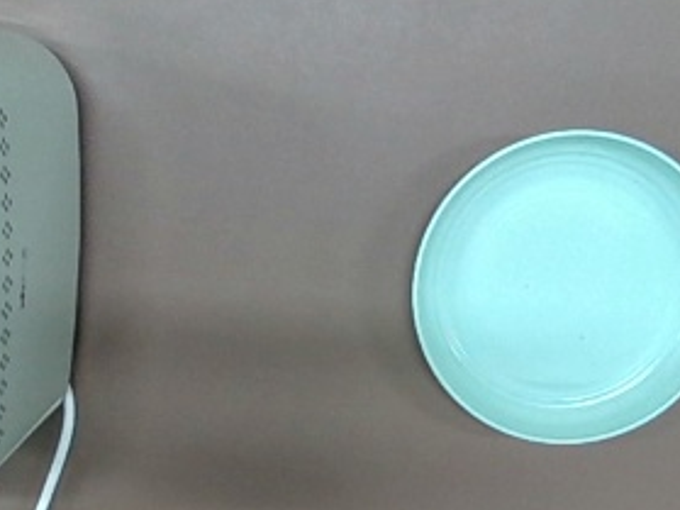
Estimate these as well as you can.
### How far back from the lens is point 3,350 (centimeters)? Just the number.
46.7

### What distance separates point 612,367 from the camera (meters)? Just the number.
0.612

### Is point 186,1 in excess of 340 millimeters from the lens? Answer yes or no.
Yes.

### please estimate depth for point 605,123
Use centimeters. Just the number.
59.5

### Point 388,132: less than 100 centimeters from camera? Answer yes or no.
Yes.

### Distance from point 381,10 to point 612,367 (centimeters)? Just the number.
27.0

